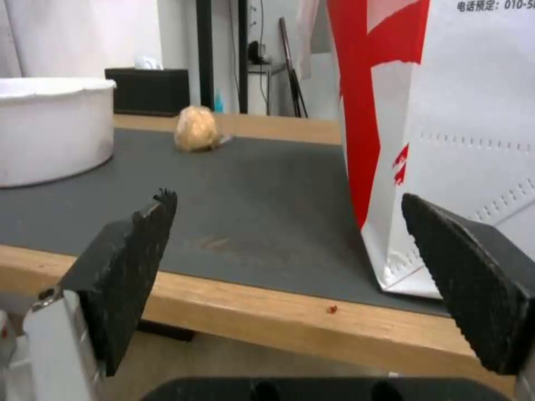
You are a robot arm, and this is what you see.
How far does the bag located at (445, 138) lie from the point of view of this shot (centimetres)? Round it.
around 19 centimetres
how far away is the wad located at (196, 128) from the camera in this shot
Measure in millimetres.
around 493 millimetres
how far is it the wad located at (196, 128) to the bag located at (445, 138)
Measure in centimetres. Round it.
around 40 centimetres
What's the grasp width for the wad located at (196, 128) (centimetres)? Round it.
around 8 centimetres
